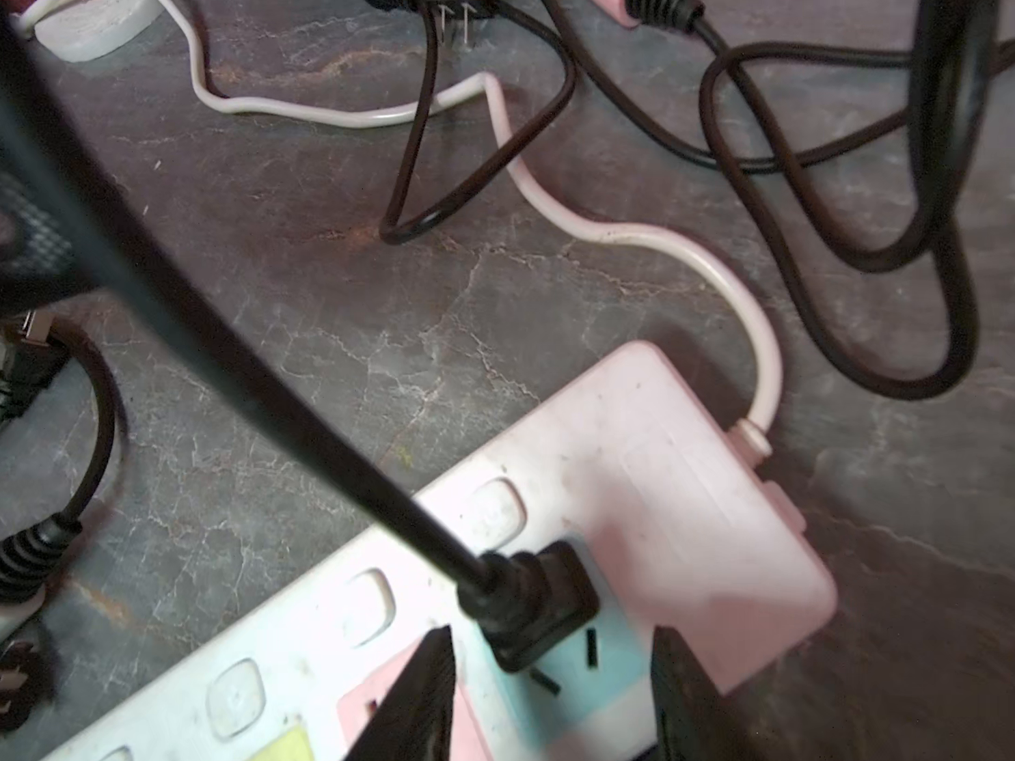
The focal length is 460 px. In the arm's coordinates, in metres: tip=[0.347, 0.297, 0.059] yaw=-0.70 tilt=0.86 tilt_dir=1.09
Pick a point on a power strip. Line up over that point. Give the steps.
Power strip: at (672, 449)
Going straight down, the gripper lands at: (570, 651)
Gap right in the image ≈ 0.027 m
Gap up in the image ≈ 0.045 m
Image right, in the arm's axes = (cos(yaw), sin(yaw)) = (cos(-0.70), sin(-0.70)) = (0.765, -0.644)
Image up, in the arm's axes = (-sin(yaw), cos(yaw)) = (0.644, 0.765)
Move = gap right × image right + gap up × image up = 0.027 × (0.765, -0.644) + 0.045 × (0.644, 0.765) = (0.050, 0.017) m
Goal = tip + move = (0.347, 0.297) + (0.050, 0.017) = (0.397, 0.314) m
Length of the move = √(0.050² + 0.017²) = 0.053 m
Lined up already (within 0.02 m)? 0.053 ≥ 0.02, so no
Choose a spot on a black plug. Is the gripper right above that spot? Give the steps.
Black plug: at (531, 605)
Going straight down, the gripper lands at: (570, 651)
Gap right in the image ≈ -0.001 m
Gap up in the image ≈ 0.011 m
Image right, in the arm's axes = (cos(yaw), sin(yaw)) = (cos(-0.70), sin(-0.70)) = (0.765, -0.644)
Image up, in the arm's axes = (-sin(yaw), cos(yaw)) = (0.644, 0.765)
Move = gap right × image right + gap up × image up = -0.001 × (0.765, -0.644) + 0.011 × (0.644, 0.765) = (0.006, 0.009) m
Goal = tip + move = (0.347, 0.297) + (0.006, 0.009) = (0.353, 0.306) m
Length of the move = √(0.006² + 0.009²) = 0.011 m
Lined up (within 0.02 m)? 0.011 < 0.02, so yes
